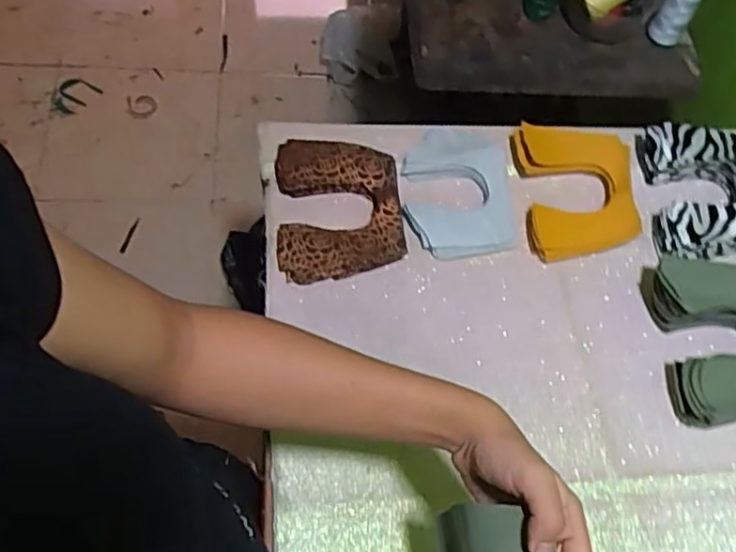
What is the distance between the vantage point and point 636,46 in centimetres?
90.2

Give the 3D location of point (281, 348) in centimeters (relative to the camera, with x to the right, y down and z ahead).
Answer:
(-5.4, 4.7, 41.2)

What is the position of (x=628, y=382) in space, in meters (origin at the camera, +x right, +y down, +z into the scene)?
(0.272, 0.111, 0.654)

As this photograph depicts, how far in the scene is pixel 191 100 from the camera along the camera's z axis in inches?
70.25

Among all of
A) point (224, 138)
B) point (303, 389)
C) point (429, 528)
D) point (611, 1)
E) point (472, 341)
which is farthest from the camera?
point (224, 138)

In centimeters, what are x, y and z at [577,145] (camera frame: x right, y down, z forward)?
(24.7, -15.2, 76.1)

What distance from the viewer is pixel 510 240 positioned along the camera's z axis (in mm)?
719

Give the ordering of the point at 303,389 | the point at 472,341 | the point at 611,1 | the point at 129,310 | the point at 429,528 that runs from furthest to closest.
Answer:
the point at 611,1 → the point at 472,341 → the point at 429,528 → the point at 303,389 → the point at 129,310

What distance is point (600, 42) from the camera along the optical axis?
0.90 meters

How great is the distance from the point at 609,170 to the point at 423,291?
26.4cm

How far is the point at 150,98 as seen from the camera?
1737 millimetres

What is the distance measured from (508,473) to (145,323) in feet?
0.72

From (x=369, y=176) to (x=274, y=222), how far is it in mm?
116

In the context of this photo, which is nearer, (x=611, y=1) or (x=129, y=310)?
(x=129, y=310)

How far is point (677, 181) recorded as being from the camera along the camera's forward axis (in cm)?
77.0

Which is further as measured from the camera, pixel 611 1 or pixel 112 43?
pixel 112 43

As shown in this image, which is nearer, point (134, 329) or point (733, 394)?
point (134, 329)

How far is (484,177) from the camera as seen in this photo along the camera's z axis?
0.73 metres

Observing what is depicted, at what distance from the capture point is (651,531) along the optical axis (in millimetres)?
586

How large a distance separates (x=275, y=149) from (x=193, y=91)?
1159 millimetres

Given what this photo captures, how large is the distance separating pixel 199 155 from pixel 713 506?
1.45 meters

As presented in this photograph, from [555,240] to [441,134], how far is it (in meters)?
0.18

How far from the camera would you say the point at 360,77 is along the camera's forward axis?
1763 mm
